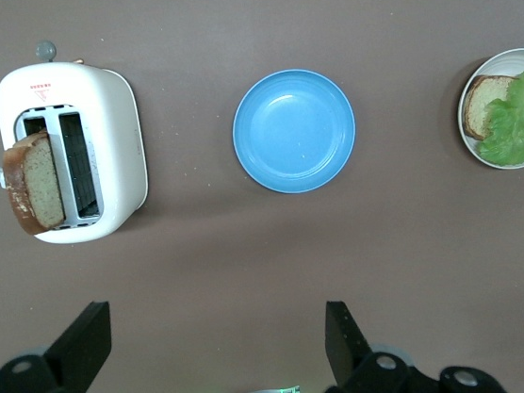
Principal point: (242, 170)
Q1. Starting at the gripper's fingertips, how far do you go along each camera axis (x right, y down, z forward) to get to the toaster? Answer in cm as x, y, z.
A1. -17.8, -14.0, 26.7

Q2. Please determine the vector pointing from the gripper's fingertips to the slice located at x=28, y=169, with components in cm along the camera axes (x right, y down, z forward).
A2. -21.6, -6.4, 21.9

